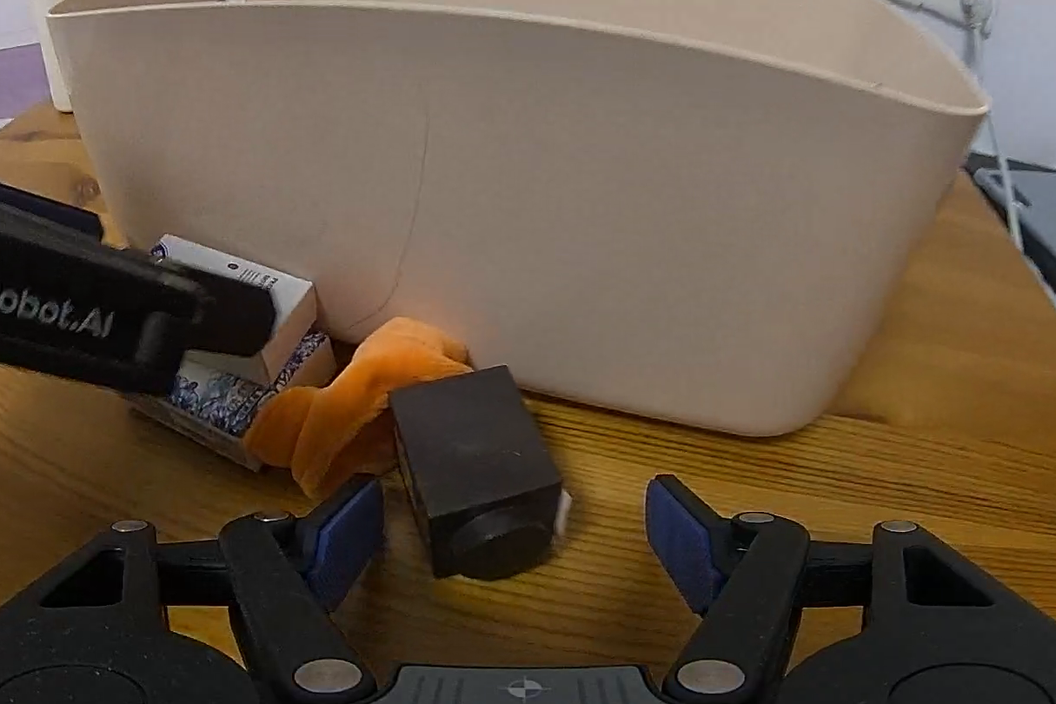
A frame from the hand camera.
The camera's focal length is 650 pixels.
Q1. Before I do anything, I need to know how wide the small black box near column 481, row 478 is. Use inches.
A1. Best guess: 1.3 in.

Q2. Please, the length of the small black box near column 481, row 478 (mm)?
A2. Best guess, 53 mm.

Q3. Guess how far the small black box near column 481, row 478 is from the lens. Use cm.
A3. Roughly 14.6 cm from the viewpoint.

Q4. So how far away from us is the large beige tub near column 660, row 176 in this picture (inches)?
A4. Around 5.2 in.

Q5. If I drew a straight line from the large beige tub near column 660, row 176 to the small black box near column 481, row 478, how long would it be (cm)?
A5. My estimate is 7.8 cm.

